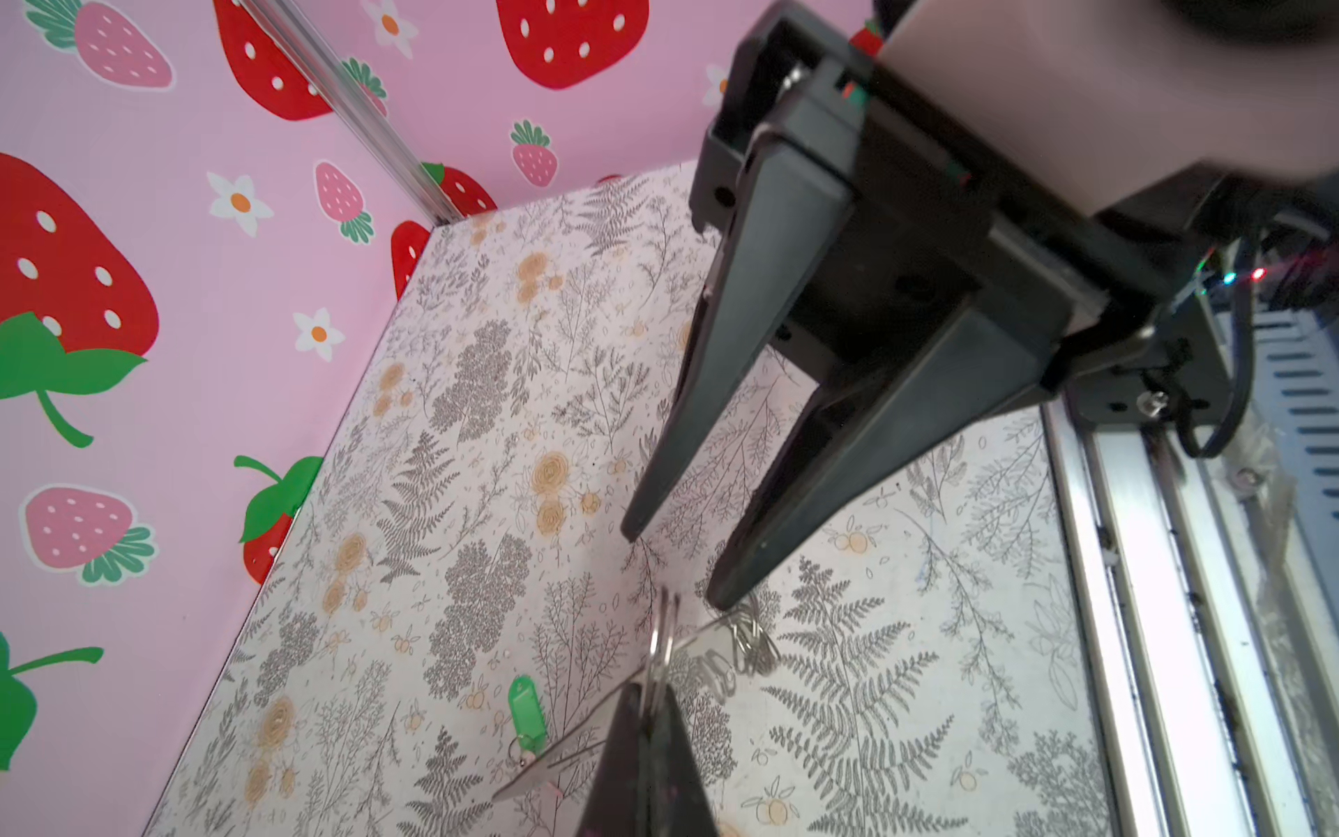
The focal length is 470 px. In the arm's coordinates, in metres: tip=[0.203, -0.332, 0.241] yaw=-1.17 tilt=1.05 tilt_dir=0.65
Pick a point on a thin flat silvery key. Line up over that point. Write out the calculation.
Thin flat silvery key: at (551, 761)
Going straight down, the gripper lands at: (803, 723)
Error right in the image ≈ -0.169 m
Error up in the image ≈ -0.017 m
Image right, in the arm's axes = (cos(yaw), sin(yaw)) = (cos(-1.17), sin(-1.17)) = (0.390, -0.921)
Image up, in the arm's axes = (-sin(yaw), cos(yaw)) = (0.921, 0.390)
Move = error right * image right + error up * image up = -0.169 * (0.390, -0.921) + (-0.017) * (0.921, 0.390) = (-0.082, 0.149) m
Target = tip + move = (0.203, -0.332) + (-0.082, 0.149) = (0.121, -0.183) m
Length of the move = sqrt((-0.082)^2 + 0.149^2) = 0.170 m
Lined up before moving (within 0.02 m)? 0.170 >= 0.02, so no
